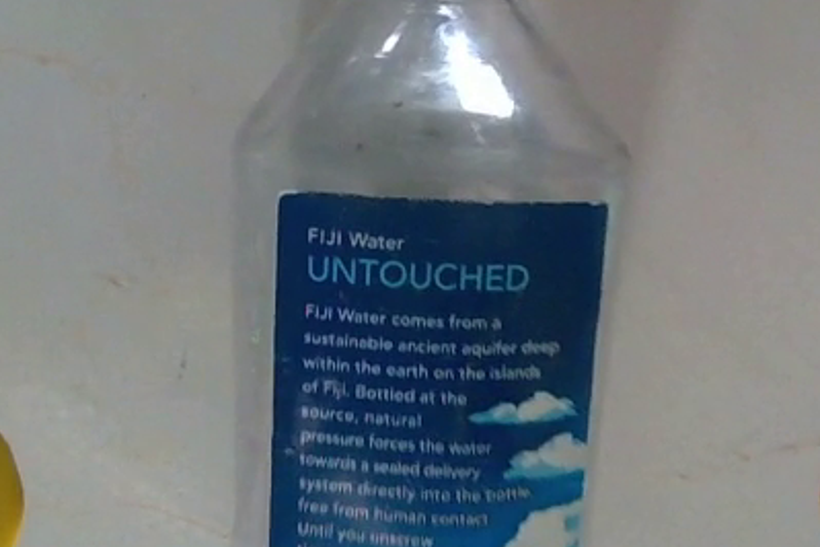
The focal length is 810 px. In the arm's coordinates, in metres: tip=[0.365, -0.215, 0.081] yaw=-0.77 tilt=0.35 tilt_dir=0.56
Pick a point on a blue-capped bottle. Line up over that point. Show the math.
Blue-capped bottle: pixel (383, 212)
Going straight down, the gripper lands at: (412, 443)
Error right in the picture ≈ -0.003 m
Error up in the picture ≈ 0.029 m
Picture right, in the arm's axes = (cos(yaw), sin(yaw)) = (cos(-0.77), sin(-0.77)) = (0.718, -0.696)
Picture up, in the arm's axes = (-sin(yaw), cos(yaw)) = (0.696, 0.718)
Move = error right * picture right + error up * picture up = -0.003 * (0.718, -0.696) + 0.029 * (0.696, 0.718) = (0.018, 0.023) m
Target = tip + move = (0.365, -0.215) + (0.018, 0.023) = (0.383, -0.192) m
Length of the move = sqrt(0.018^2 + 0.023^2) = 0.029 m
Lined up before moving (within 0.02 m)? 0.029 >= 0.02, so no
